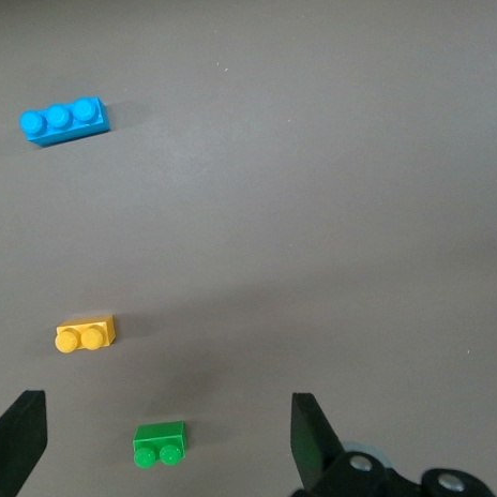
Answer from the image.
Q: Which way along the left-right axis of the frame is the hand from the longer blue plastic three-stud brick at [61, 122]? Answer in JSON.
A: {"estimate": "right"}
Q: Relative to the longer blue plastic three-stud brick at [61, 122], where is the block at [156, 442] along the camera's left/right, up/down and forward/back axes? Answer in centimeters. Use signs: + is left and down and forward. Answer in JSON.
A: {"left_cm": -10.7, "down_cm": 38.6, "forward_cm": 3.3}
